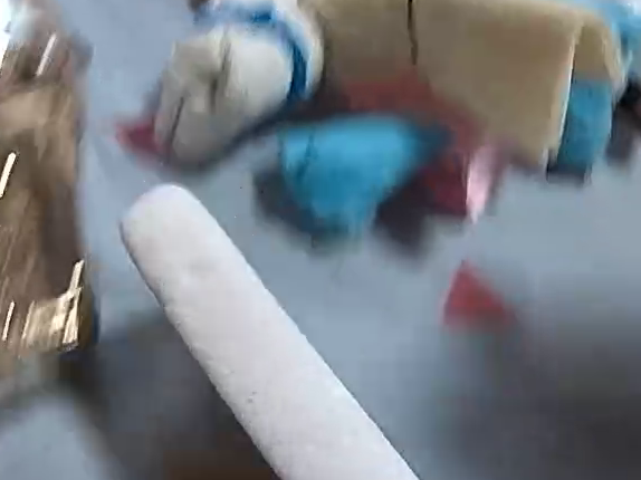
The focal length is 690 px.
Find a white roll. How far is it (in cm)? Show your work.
Location: (284, 382)
Opposite edges: (250, 437), (334, 372)
Size in the image = sqrt((334 - 250)^2 + (437 - 372)^2) = 106 px
True size ≈ 1.9 cm
Depth = focal length * true size / size in the image = 690 * 1.9 / 106 = 12.4 cm
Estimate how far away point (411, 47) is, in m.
0.208
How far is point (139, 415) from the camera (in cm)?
16.8
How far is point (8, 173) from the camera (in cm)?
10.6
